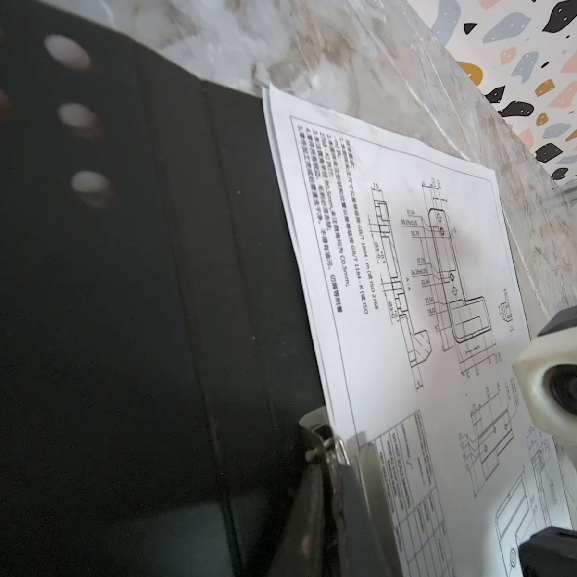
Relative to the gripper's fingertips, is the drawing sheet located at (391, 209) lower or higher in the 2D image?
Higher.

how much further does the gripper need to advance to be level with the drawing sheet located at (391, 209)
Approx. 10.0 cm.

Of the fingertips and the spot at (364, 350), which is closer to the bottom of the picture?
The fingertips.

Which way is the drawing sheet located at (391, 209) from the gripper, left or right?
Right!

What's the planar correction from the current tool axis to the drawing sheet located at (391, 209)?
3.2 cm right, 5.5 cm up.

